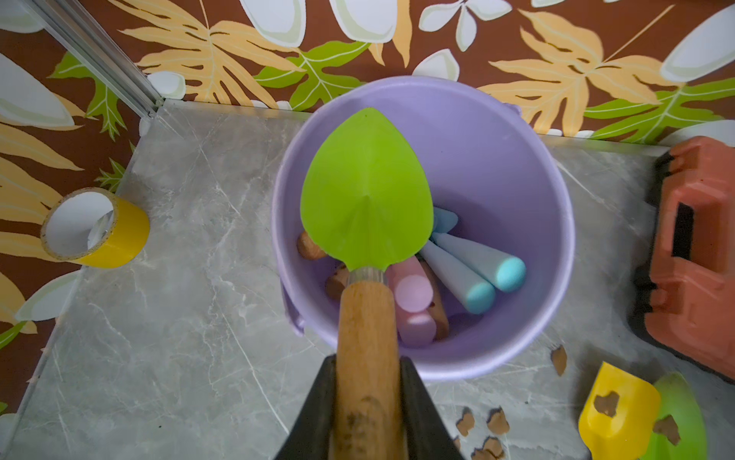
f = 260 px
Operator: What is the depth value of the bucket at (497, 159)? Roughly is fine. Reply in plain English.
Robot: The camera is 218 millimetres from the bucket at (497, 159).
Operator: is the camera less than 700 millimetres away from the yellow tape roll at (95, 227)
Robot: yes
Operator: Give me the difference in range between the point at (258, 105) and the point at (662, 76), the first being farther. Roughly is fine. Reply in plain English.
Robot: The point at (258, 105) sits 129 millimetres further back.
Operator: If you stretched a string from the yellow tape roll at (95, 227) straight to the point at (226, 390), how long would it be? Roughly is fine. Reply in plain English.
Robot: Just about 266 millimetres.
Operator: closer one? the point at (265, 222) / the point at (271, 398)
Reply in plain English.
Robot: Should be the point at (271, 398).
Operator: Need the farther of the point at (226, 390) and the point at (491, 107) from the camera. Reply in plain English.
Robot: The point at (226, 390) is further away.
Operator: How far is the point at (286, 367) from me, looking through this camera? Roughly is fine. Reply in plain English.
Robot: The camera is 307 millimetres from the point at (286, 367).
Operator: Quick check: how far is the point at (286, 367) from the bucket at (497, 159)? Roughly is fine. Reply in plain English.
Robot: About 307 millimetres apart.
